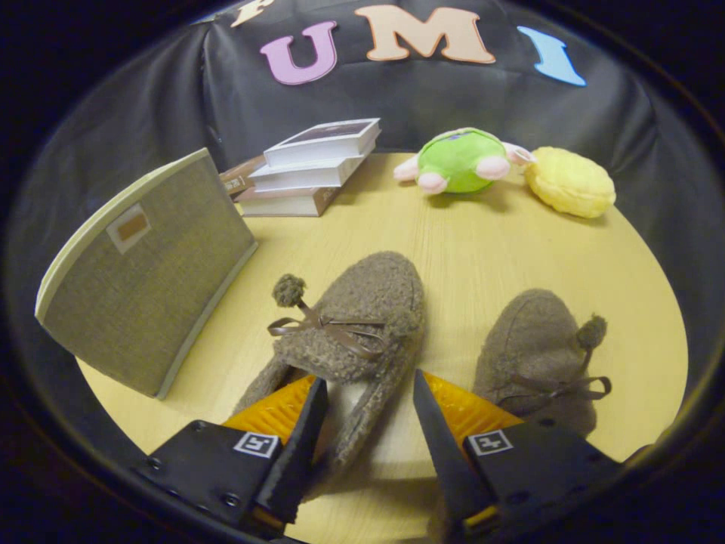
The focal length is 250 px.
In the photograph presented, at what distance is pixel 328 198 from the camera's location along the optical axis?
0.381m

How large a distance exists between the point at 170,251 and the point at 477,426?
0.962 feet

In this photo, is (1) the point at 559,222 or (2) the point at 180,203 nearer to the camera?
(2) the point at 180,203

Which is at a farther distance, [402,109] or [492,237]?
[402,109]

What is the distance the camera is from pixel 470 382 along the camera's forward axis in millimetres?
167

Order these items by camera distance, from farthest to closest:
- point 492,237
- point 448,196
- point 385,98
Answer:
point 385,98 > point 448,196 > point 492,237

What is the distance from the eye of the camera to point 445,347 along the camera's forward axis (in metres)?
0.194

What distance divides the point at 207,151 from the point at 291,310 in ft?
0.780

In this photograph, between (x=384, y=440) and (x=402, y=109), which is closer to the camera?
(x=384, y=440)

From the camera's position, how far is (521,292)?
214mm

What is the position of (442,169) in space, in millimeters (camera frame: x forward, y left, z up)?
(306, -109, 165)

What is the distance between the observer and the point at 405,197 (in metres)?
0.373

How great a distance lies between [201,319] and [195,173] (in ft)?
0.639

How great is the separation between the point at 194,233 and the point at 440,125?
2.316 ft

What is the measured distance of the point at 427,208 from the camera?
0.343m

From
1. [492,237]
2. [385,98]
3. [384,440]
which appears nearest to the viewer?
[384,440]

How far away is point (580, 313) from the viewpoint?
17.6 cm

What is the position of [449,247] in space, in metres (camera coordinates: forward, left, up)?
(0.276, -0.102, 0.034)

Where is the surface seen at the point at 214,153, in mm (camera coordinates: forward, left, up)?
(807, 641, 585)

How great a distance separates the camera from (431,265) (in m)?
0.261

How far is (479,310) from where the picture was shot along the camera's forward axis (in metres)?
0.211

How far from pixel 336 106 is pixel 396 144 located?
252 mm

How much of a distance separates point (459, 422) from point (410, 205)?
33.2 centimetres
